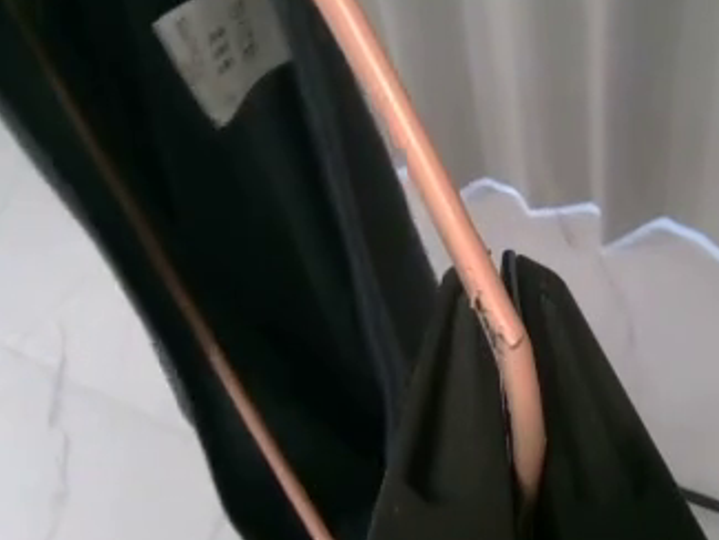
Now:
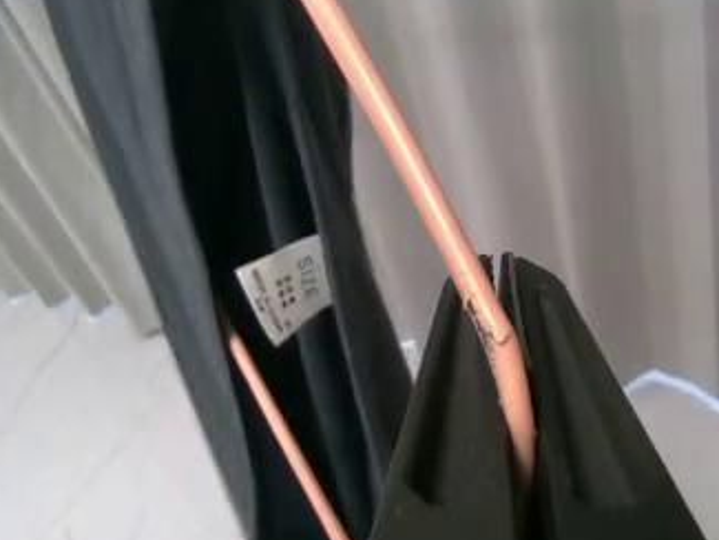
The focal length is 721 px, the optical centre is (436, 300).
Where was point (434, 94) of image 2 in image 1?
out of view
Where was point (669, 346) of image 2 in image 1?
[684, 195]
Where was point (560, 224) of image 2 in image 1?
[593, 50]
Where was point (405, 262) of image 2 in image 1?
[421, 79]
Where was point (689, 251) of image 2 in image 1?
out of view
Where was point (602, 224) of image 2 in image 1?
[638, 54]
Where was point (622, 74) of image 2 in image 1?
out of view
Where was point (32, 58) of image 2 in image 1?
out of view
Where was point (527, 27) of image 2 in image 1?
out of view
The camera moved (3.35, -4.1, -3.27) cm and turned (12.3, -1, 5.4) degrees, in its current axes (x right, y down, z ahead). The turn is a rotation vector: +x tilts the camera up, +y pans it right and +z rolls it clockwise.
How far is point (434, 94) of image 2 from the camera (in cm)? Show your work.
Same point in image 1: out of view, so can't triangulate
Estimated depth ≈ 125.0 cm
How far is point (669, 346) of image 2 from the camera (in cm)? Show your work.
Same point in image 1: (684, 195)
Lens distortion: small
Corrected for the turn = (684, 195) rotated by (-12.3, 1, -5.4) degrees = (692, 327)
Parallax in x = 692 - 669 = 23 px
Pixels from centre = 692 - 436 = 256 px
Depth = (focal length * move right - pixels from centre * move ahead) / parallax = (721 * 3.35 - 256 * (-3.27)) / 23 = (2415.35 - (-837.12)) / 23 = 3252.47 / 23 = 141.4 cm
